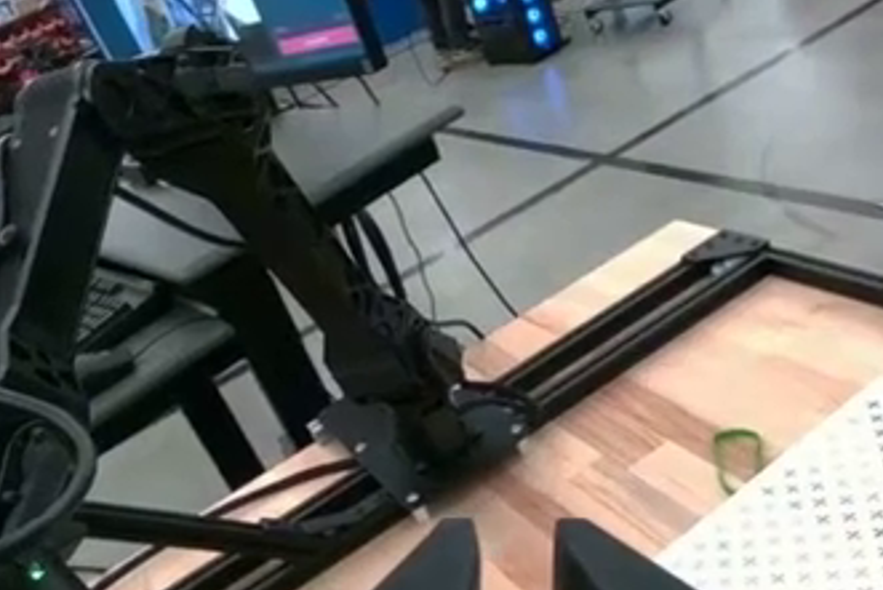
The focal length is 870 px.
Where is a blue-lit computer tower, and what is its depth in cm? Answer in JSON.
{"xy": [513, 12], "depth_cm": 511.5}
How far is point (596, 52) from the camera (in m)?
4.88
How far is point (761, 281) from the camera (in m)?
0.84
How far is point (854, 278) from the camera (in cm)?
76.6
